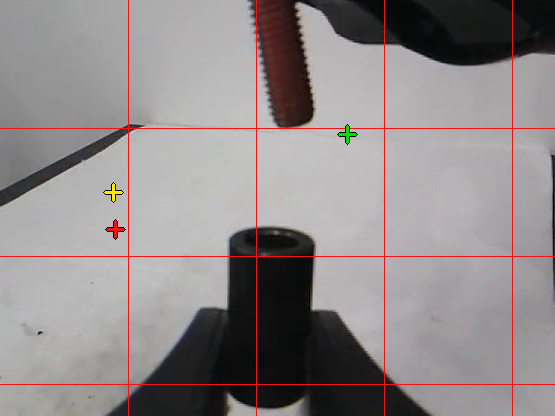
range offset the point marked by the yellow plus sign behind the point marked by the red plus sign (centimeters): 8.4
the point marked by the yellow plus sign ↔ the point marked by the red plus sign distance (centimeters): 9.8
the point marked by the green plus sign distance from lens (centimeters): 73.0
